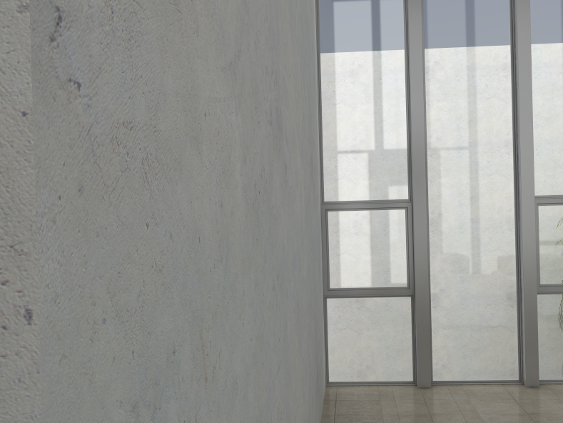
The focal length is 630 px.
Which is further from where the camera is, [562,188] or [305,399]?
[562,188]

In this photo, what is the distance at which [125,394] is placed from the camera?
73 centimetres

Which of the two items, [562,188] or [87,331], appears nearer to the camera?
[87,331]

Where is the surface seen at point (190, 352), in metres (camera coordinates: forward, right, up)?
(1.01, -0.15, -0.22)

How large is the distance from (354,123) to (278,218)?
11.3 ft

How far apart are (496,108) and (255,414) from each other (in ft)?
14.7

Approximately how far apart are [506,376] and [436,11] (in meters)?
3.24

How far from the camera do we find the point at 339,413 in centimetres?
480

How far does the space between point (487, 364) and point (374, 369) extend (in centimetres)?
98

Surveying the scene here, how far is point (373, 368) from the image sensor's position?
5553 millimetres

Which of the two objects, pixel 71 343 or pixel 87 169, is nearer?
pixel 71 343

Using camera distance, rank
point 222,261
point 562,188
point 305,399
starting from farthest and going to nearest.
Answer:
point 562,188, point 305,399, point 222,261

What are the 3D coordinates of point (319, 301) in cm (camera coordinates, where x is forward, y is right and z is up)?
(490, 29, -70)

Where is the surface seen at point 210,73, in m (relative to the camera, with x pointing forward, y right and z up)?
(1.22, -0.14, 0.26)

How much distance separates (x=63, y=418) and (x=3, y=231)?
18 cm

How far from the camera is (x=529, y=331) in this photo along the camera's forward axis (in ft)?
17.4

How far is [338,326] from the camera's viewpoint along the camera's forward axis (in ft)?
18.3

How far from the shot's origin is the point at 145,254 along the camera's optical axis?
2.66ft

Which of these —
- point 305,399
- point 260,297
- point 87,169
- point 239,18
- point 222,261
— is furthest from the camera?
point 305,399

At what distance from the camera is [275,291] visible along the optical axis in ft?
6.99

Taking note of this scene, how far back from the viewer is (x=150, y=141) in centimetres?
85

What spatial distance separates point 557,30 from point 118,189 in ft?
18.2

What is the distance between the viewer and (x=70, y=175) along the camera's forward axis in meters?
0.60
